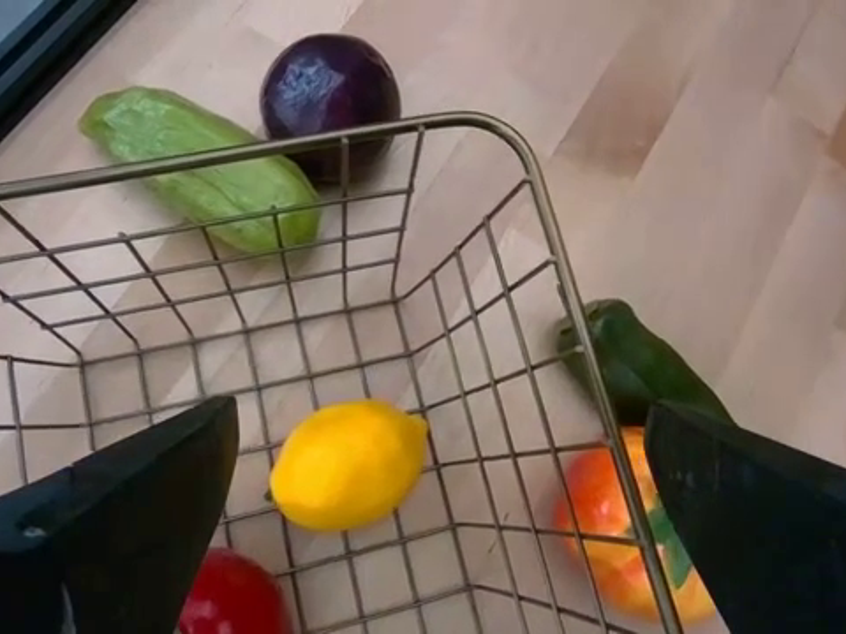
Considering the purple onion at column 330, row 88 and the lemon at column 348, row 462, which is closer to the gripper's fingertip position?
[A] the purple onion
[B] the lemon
B
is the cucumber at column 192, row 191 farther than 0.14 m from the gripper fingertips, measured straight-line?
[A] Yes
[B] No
A
